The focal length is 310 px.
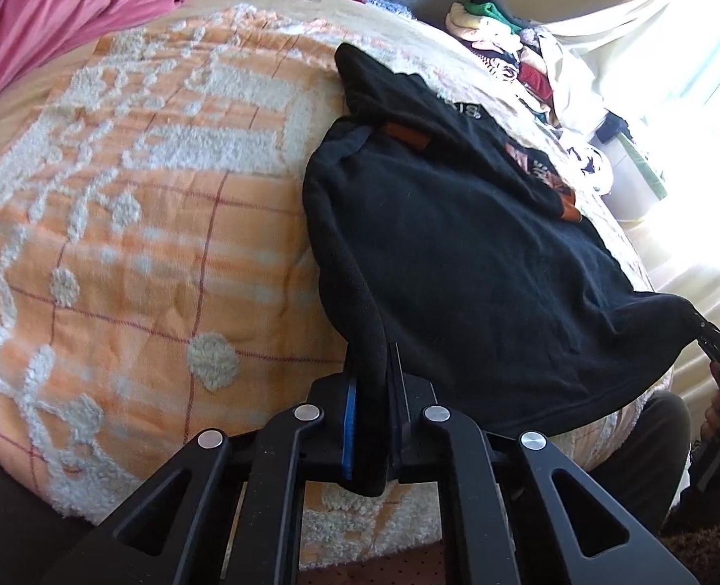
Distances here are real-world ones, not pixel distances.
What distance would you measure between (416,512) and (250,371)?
4.57 inches

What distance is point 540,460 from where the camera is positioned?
0.178ft

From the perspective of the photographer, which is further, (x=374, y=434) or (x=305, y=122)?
(x=305, y=122)

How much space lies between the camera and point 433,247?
18.0 cm

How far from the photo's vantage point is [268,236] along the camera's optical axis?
151 millimetres

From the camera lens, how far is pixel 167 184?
0.137 meters

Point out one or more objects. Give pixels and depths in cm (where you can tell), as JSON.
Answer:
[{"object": "bright curtained window", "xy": [713, 123]}, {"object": "orange-and-white tufted bedspread", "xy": [133, 239], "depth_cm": 11.9}]

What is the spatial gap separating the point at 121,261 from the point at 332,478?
128mm

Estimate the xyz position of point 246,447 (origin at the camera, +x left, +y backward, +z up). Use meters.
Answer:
(0.029, -0.069, -0.040)

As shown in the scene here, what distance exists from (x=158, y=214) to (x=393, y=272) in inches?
4.98

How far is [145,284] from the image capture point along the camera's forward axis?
115 mm

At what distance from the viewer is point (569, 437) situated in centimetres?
18.0

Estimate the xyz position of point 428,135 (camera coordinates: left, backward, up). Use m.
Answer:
(-0.061, -0.249, 0.141)

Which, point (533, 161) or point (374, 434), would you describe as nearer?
point (374, 434)

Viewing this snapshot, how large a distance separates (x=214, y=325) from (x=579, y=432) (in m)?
0.265

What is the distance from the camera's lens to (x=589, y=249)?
0.980 feet

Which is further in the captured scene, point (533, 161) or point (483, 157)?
point (533, 161)

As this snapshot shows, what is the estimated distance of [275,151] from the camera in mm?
196
